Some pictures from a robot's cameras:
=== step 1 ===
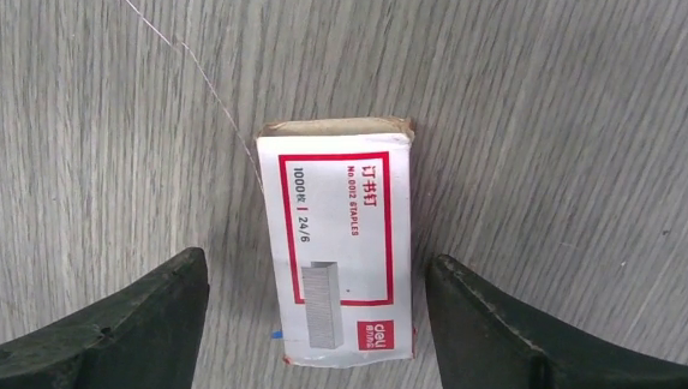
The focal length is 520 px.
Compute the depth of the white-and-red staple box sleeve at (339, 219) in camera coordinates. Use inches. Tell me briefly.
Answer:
Around 5.1 inches.
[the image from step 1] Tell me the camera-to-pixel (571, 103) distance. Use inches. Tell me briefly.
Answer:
Depth: 5.1 inches.
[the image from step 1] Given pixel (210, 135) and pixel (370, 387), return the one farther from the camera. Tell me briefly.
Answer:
The farther one is pixel (370, 387).
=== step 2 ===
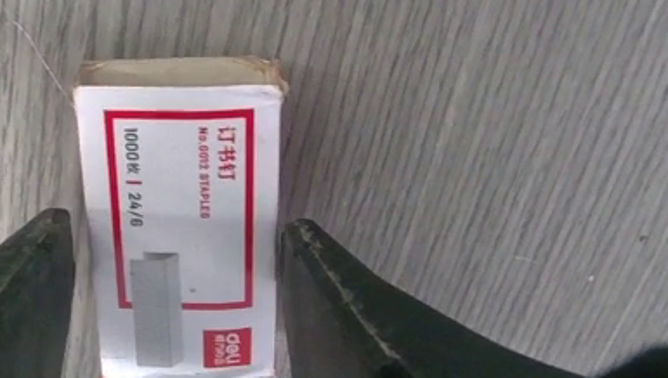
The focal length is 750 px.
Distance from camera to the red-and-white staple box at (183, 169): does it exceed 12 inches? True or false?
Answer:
False.
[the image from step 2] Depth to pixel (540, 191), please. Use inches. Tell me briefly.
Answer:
Depth: 6.5 inches.
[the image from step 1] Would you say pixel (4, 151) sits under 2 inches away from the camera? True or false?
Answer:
False.
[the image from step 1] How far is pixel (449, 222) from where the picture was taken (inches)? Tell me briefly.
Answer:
5.7 inches from the camera.
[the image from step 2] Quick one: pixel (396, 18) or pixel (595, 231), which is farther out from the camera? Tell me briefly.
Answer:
Pixel (595, 231), I'd say.
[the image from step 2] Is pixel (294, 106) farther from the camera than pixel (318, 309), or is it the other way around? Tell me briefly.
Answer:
Probably pixel (294, 106).
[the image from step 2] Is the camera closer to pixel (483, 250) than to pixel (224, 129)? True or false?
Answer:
False.
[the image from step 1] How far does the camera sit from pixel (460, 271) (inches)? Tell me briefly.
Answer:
Depth: 4.9 inches.
